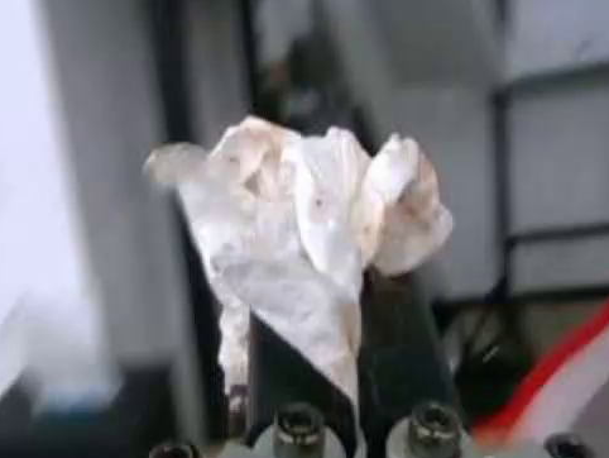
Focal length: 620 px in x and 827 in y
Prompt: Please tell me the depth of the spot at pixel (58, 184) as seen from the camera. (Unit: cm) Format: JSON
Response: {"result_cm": 67.8}

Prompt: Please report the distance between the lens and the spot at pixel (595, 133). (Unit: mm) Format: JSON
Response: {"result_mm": 2793}

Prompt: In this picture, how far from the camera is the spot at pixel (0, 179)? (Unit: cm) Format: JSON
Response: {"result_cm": 67.4}

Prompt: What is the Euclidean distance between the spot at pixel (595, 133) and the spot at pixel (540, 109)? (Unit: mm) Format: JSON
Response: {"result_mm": 253}

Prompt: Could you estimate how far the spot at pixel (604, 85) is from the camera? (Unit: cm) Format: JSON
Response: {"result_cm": 272.4}

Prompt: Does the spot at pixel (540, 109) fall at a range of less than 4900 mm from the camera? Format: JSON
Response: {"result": true}

